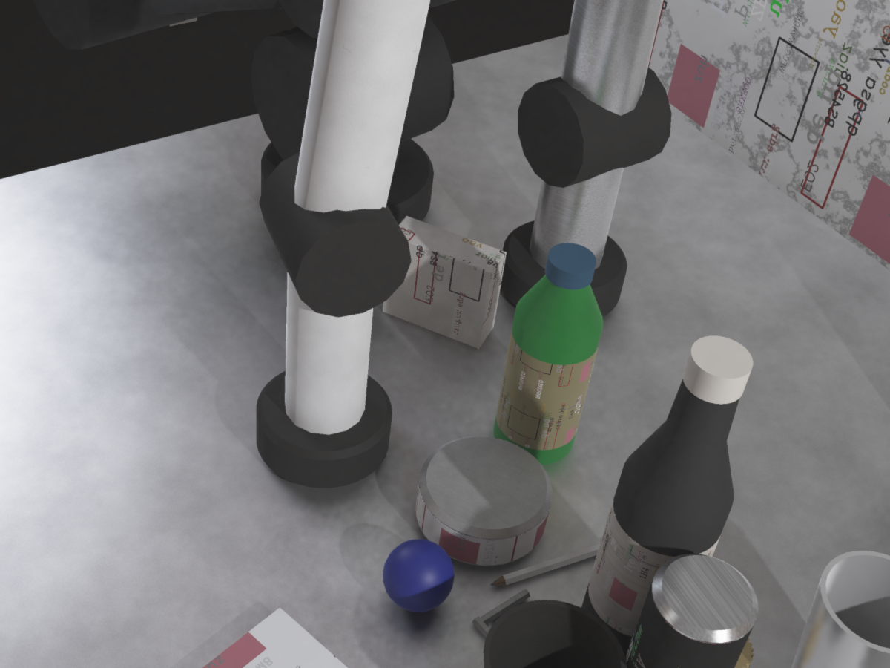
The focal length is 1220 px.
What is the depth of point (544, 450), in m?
0.83
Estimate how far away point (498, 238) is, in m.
1.02
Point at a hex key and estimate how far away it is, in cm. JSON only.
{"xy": [498, 611], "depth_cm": 73.8}
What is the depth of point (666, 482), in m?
0.62
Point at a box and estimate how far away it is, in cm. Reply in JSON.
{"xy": [449, 283], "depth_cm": 89.1}
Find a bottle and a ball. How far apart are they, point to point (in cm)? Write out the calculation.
Bottle: at (551, 357), depth ≈ 77.0 cm
Ball: at (418, 575), depth ≈ 71.0 cm
Difference across the image ≈ 15.0 cm
Depth difference = 77.0 − 71.0 = 6.0 cm
Straight-line distance = √(difference across the image² + depth difference²) = √(15.0² + 6.0²) = 16.2 cm
